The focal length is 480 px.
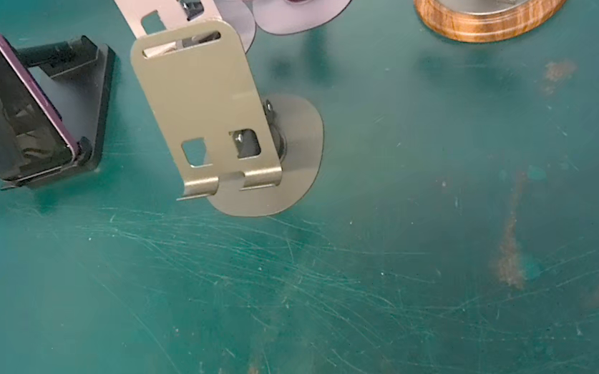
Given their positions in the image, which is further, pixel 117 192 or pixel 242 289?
pixel 117 192

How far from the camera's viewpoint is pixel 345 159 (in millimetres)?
285

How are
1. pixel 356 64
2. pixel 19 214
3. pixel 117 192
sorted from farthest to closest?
pixel 19 214 → pixel 117 192 → pixel 356 64

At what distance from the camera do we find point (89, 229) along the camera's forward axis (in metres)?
0.328

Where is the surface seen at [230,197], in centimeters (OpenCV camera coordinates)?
(-4.3, 0.5, 30.0)

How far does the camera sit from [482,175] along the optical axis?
253mm

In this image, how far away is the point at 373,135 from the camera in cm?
28.6

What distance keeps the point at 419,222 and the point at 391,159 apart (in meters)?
0.039

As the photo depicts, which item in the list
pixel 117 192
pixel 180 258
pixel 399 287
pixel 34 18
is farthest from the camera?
pixel 34 18

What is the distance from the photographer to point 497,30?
0.281 metres

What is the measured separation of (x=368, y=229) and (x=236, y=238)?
0.079 m

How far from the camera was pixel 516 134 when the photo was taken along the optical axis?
25.7cm

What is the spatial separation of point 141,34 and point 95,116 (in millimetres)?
81

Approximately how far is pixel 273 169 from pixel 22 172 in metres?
0.207

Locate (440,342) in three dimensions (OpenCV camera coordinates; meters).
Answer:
(0.065, 0.067, 0.226)

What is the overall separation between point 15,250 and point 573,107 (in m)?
0.367

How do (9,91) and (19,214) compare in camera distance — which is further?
(19,214)

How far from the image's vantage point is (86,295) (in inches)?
11.95

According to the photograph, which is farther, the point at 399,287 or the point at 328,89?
the point at 328,89

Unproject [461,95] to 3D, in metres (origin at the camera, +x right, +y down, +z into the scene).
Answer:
(0.092, -0.050, 0.278)

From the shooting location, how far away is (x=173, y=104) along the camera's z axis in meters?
0.240

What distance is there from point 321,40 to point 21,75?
0.196 meters

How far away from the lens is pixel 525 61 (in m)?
0.273
